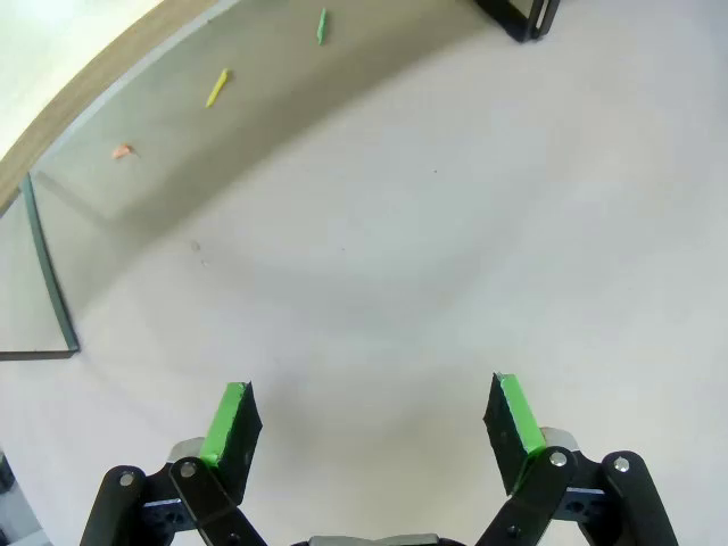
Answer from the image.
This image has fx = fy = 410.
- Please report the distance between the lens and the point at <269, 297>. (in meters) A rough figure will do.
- Approximately 0.25 meters
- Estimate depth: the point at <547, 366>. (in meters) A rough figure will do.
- Approximately 0.22 meters
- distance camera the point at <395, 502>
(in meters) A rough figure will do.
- Approximately 0.22 meters
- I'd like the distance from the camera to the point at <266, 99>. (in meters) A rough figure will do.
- Approximately 0.26 meters
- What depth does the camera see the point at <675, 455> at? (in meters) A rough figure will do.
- Approximately 0.20 meters
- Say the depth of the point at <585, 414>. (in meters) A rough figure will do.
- Approximately 0.21 meters
